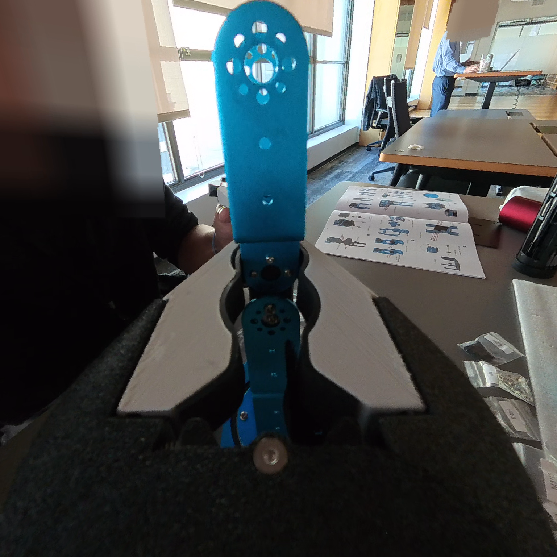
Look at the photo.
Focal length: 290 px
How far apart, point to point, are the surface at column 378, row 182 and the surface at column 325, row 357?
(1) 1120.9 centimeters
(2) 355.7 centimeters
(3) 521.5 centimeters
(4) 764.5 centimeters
2
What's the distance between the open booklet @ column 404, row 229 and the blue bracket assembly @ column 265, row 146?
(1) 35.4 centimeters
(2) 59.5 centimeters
2
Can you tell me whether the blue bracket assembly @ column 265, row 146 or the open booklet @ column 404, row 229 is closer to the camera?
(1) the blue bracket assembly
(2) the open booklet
1
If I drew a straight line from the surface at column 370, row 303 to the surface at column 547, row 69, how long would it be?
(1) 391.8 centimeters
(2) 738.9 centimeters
2
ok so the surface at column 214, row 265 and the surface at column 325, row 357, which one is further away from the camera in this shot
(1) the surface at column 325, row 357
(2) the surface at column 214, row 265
2
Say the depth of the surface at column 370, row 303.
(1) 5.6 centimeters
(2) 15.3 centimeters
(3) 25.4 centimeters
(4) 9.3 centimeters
4
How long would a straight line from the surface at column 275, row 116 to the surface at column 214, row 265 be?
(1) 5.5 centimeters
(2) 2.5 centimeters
1
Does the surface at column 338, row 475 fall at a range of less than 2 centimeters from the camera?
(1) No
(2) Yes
1
